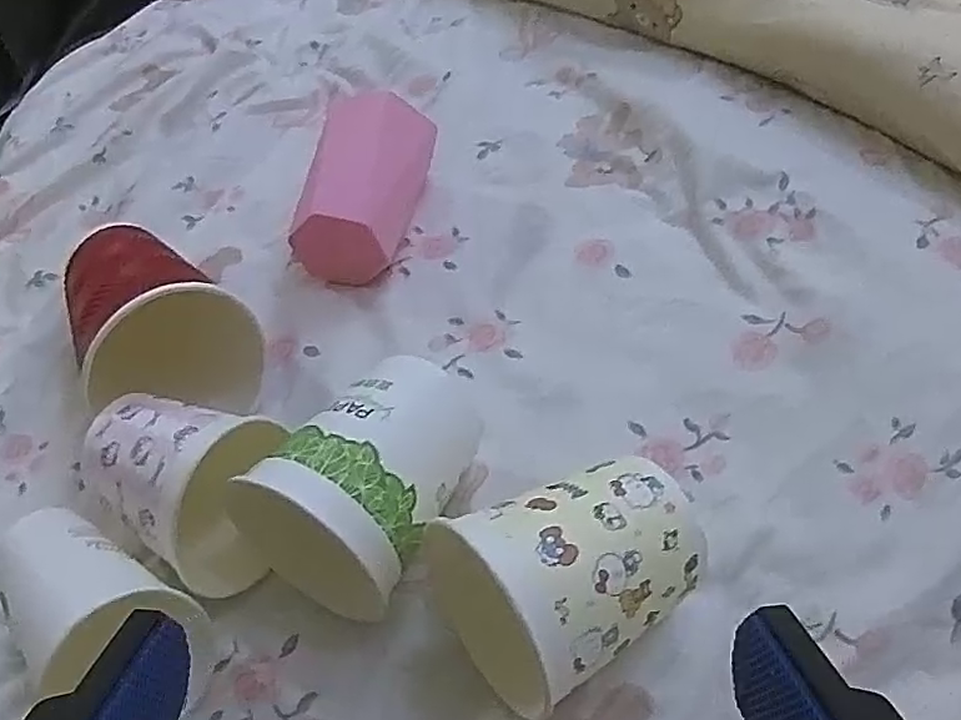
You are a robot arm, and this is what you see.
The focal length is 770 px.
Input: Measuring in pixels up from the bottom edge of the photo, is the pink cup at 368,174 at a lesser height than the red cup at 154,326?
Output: No.
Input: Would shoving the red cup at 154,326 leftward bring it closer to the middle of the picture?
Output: No.
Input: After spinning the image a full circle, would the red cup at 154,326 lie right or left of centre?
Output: Left.
